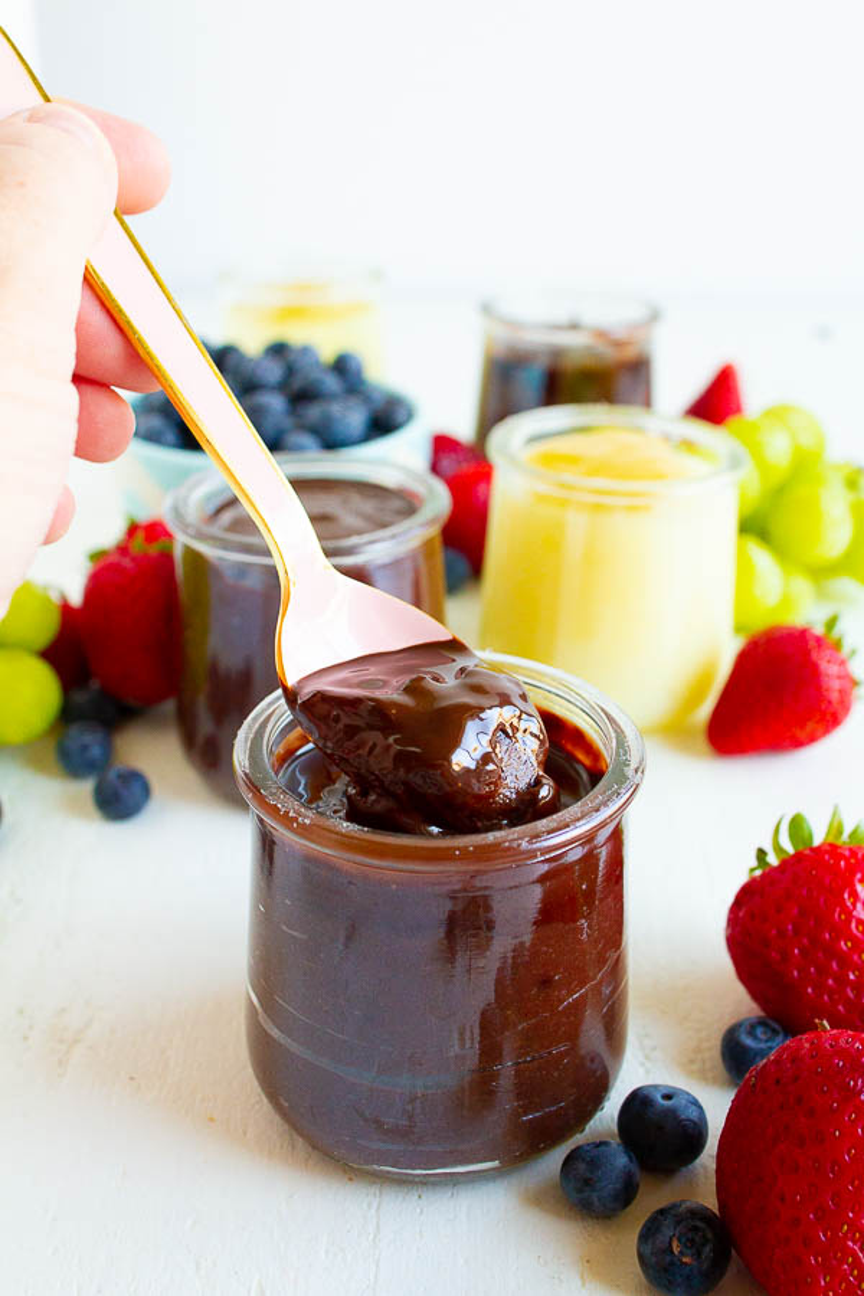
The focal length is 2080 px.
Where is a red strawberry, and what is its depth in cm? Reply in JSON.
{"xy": [134, 618], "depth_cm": 55.4}
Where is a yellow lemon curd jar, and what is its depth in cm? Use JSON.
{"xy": [615, 552], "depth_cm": 55.1}
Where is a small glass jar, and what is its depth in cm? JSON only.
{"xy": [438, 961], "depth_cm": 40.6}
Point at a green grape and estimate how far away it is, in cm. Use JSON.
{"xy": [756, 585], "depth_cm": 60.6}
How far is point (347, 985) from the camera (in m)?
0.41
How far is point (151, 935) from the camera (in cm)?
48.8
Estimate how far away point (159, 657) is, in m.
0.56
